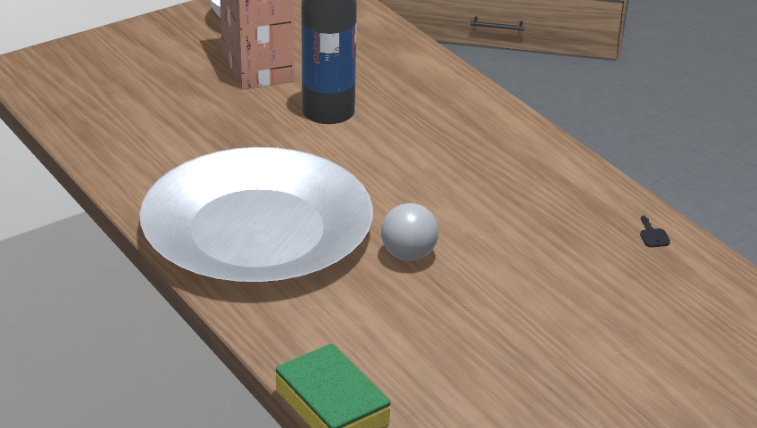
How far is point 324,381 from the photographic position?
53.66 inches

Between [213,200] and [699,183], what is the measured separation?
194.1 cm

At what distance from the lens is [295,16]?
1.956 m

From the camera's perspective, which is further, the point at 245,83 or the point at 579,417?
the point at 245,83

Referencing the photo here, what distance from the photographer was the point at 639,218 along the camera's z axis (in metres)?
1.620

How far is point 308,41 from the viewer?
1.703 m

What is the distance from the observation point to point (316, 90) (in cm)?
173.2

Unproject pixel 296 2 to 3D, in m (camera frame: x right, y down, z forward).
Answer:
(-0.103, -0.268, 1.987)

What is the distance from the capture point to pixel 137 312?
2.329 m

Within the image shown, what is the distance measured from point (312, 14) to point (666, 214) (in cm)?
42.9

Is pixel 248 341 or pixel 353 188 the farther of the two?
pixel 353 188

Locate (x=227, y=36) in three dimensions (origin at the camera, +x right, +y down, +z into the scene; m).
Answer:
(-0.177, -0.208, 1.837)

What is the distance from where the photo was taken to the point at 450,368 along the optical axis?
1422 millimetres

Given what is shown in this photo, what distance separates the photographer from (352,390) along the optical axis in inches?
53.28

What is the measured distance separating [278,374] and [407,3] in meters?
2.492

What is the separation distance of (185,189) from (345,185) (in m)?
0.165

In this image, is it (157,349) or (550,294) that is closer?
(550,294)
